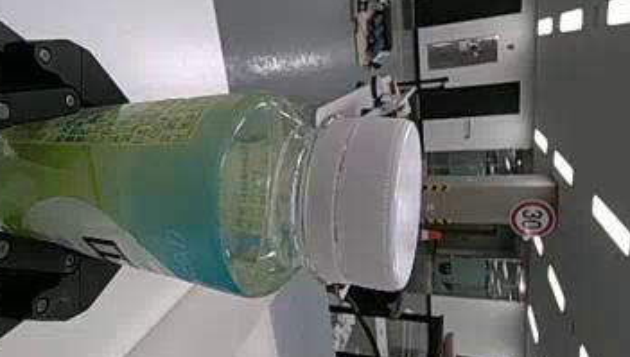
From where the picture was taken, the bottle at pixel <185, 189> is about 9cm away.
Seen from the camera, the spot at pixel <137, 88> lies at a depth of 30cm.
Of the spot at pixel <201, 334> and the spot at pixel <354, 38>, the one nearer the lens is the spot at pixel <201, 334>.
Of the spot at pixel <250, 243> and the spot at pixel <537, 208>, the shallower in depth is the spot at pixel <250, 243>.
